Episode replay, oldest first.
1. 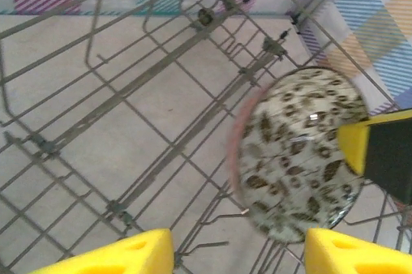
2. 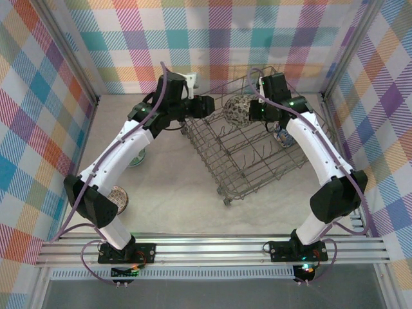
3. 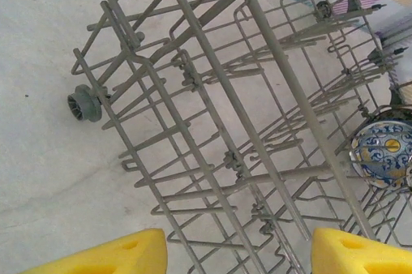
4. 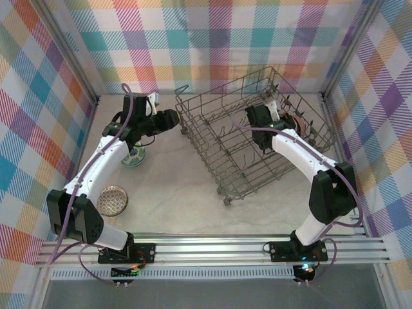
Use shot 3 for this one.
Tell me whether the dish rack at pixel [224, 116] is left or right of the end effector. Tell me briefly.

Left, I think.

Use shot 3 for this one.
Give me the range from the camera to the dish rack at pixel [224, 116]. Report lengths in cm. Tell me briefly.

41.7cm.

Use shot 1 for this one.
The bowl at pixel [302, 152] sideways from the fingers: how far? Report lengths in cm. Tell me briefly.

About 5.0cm to the right.

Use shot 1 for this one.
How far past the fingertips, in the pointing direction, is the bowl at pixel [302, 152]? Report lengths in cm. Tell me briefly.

Looks like 14.4cm.

